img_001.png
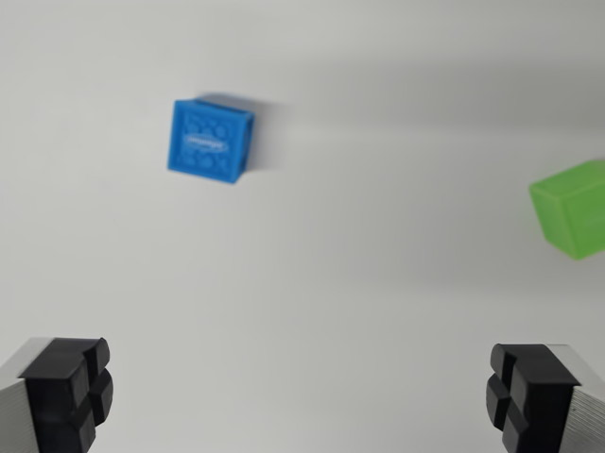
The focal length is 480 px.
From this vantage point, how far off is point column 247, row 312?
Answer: 459 millimetres
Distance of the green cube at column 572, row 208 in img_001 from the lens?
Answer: 367 millimetres
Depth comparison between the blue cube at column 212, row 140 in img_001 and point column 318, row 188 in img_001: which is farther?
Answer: Point column 318, row 188 in img_001
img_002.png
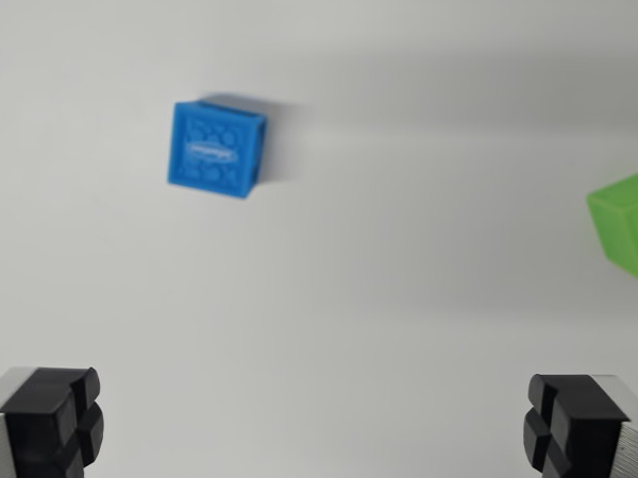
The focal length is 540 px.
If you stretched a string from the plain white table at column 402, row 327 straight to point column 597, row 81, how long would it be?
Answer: 230 millimetres
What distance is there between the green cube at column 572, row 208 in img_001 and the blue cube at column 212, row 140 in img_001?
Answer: 279 millimetres
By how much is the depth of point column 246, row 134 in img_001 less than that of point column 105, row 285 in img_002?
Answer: 58 millimetres
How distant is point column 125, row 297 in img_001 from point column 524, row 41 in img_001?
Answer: 415 millimetres
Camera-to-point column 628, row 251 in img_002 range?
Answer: 366 millimetres
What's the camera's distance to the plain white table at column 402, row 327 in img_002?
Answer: 436 millimetres
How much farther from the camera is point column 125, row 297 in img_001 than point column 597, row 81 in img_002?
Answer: 80 millimetres
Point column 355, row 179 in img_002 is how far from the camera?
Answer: 405 millimetres
